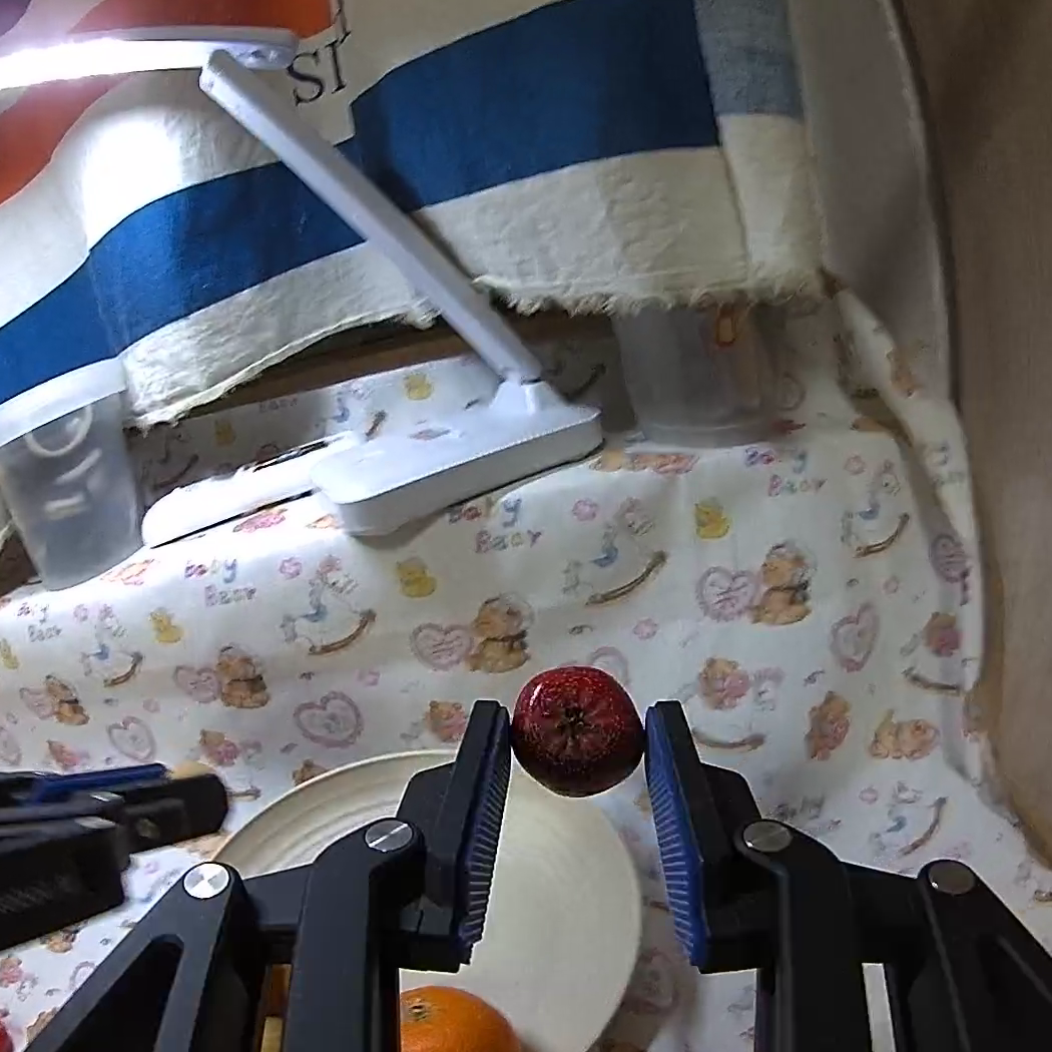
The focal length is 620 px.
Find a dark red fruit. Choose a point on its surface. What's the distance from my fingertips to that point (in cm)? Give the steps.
Where the fingertips would meet: at (582, 729), depth: about 12.9 cm
Dark red fruit: at (574, 726), depth: about 11.6 cm
Ahead = object depth - fingertip depth = 11.6 - 12.9 = -1.3 cm
Right of the fingertips: about -0.2 cm
Down from the fingertips: about -0.4 cm
Total distance = sqrt(ahead^2 + right^2 + down^2) = sqrt((-1.3)^2 + (-0.2)^2 + (-0.4)^2) = 1.4 cm
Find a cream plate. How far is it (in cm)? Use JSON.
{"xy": [552, 962], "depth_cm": 19.1}
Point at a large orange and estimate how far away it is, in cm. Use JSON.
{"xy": [457, 1043], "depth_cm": 13.1}
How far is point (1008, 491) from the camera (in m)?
0.223
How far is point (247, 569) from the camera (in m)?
0.246
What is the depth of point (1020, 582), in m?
0.223
